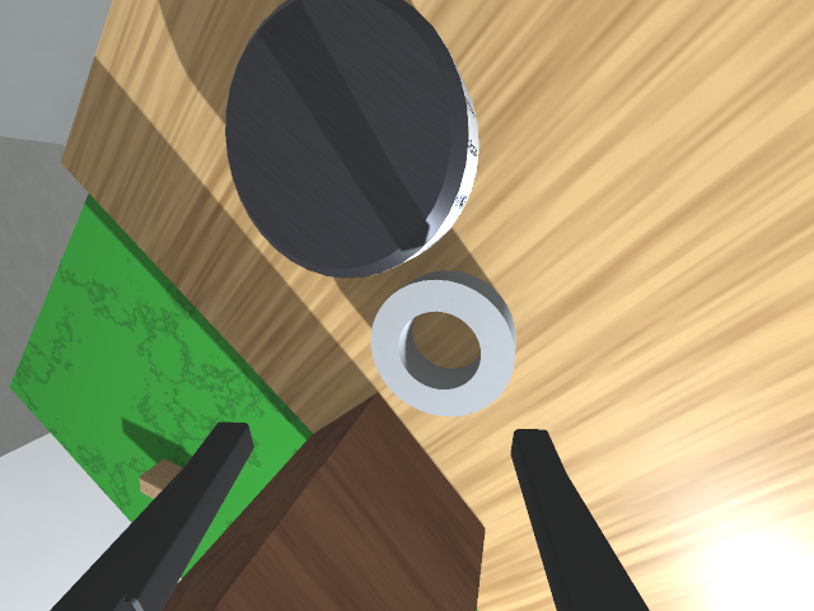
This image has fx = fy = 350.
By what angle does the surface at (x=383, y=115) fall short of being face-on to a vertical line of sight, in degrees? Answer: 0°
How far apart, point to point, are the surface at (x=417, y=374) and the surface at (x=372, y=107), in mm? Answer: 96 mm
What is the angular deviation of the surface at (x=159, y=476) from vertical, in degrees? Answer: 0°
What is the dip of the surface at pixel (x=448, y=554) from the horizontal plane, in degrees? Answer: 90°
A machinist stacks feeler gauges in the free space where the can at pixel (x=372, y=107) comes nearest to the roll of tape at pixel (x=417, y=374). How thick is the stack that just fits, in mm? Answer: 8 mm
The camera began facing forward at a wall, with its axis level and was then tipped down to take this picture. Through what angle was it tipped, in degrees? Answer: 66°
